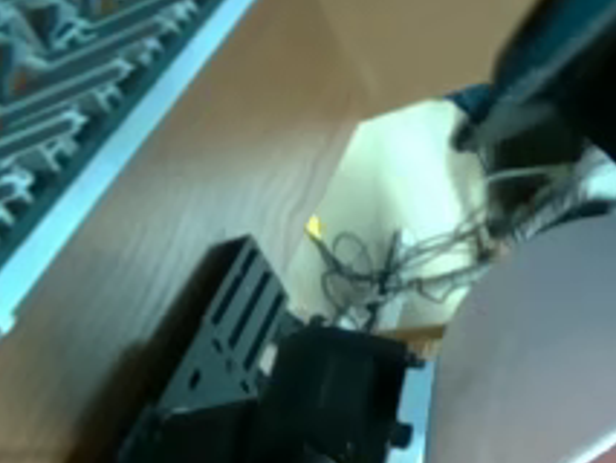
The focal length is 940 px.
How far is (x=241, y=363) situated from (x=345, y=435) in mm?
185

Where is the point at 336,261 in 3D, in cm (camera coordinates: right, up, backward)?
(8.9, -8.8, -267.5)

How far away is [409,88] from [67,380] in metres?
0.553

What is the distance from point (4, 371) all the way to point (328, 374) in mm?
160

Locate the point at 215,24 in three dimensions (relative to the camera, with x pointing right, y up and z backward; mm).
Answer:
(-63, 144, -677)

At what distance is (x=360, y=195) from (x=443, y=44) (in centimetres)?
197.3

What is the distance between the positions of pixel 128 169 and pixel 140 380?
0.438ft

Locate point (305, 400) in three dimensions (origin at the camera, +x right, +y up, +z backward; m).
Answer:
(0.000, -0.079, -0.440)

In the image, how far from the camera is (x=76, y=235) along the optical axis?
54.7cm

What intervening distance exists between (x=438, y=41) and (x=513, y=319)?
2.731 feet

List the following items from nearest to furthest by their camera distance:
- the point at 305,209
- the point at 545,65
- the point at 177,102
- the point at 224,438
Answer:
the point at 545,65
the point at 224,438
the point at 177,102
the point at 305,209

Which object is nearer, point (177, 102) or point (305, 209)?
point (177, 102)

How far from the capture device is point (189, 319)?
608 mm

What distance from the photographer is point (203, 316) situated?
60.1 cm

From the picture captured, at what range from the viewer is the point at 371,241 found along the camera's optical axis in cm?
288.5

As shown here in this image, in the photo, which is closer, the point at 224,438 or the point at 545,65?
the point at 545,65

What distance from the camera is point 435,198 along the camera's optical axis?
3396mm

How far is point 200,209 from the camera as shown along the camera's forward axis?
2.165ft

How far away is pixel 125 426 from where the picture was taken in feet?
1.749

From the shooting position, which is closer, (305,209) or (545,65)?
(545,65)

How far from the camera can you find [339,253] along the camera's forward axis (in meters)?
2.697

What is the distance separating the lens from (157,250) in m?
0.606

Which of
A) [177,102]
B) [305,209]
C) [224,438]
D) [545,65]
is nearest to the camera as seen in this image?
[545,65]
